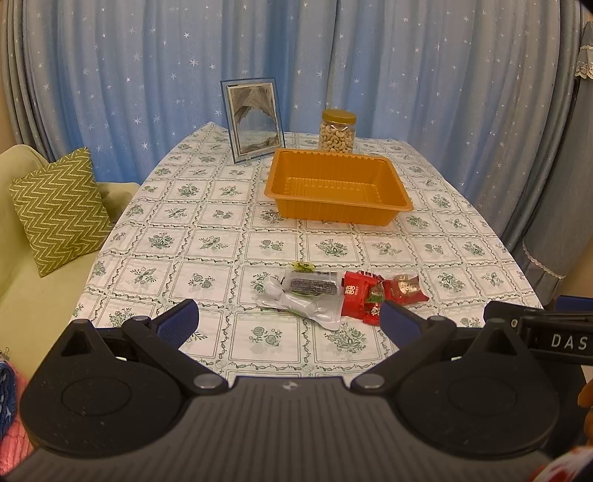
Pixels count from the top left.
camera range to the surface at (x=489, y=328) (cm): 7.2
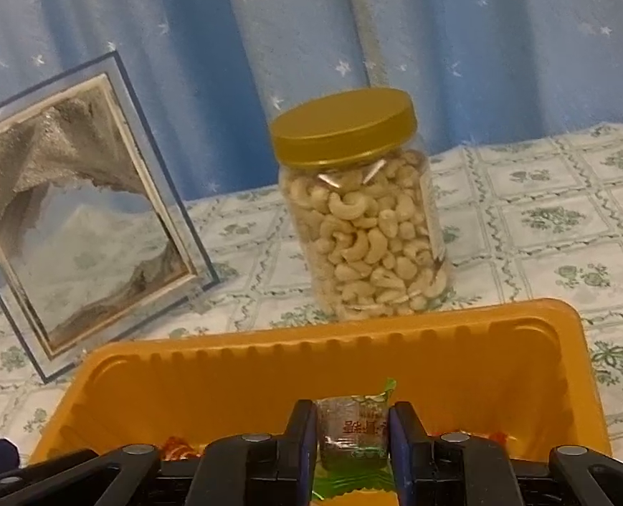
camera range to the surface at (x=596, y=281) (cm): 32.5
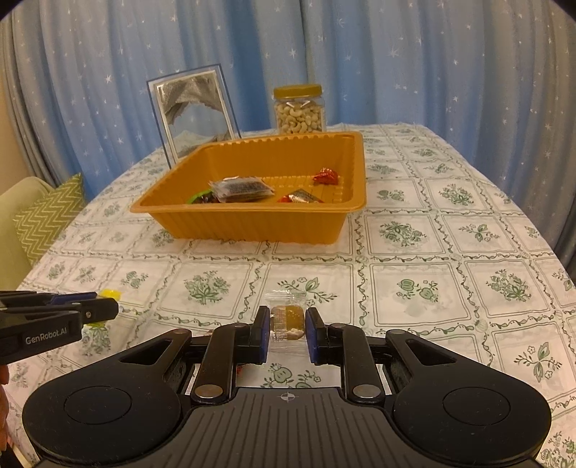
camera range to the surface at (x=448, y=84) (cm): 61.0
